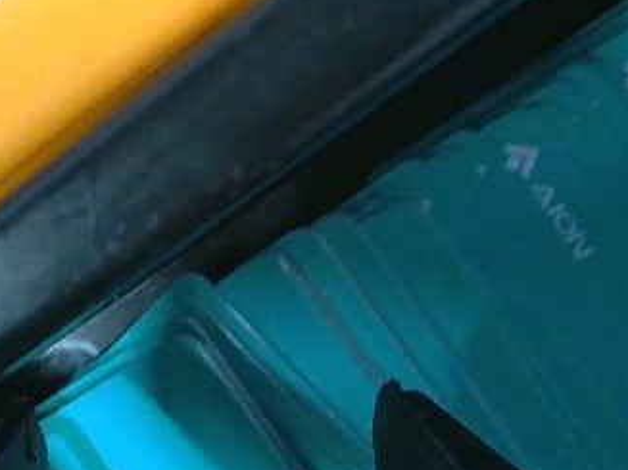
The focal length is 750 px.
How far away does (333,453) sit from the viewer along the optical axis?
11.6 cm

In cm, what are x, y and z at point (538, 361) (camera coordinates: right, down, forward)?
(3.1, 1.8, 11.3)

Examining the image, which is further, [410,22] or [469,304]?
[469,304]

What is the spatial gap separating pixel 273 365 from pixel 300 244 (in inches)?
0.73

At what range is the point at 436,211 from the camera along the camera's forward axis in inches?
4.36

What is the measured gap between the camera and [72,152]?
0.172 feet

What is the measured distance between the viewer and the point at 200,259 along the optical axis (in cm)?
11.4

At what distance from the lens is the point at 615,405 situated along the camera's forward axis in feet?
0.373

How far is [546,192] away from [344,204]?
0.091 feet

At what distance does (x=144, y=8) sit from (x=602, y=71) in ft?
0.247

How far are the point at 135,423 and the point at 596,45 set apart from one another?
0.087 m

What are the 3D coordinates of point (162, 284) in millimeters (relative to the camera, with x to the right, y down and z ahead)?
(-23, 8, 112)

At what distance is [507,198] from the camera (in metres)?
0.110

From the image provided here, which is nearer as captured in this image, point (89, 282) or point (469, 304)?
point (89, 282)

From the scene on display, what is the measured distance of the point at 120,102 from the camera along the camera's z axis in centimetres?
5.3

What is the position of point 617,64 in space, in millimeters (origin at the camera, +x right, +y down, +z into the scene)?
(41, -24, 107)

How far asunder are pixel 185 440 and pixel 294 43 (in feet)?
0.266

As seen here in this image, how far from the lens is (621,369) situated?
0.113 metres

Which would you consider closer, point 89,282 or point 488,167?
point 89,282

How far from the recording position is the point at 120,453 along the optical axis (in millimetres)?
117
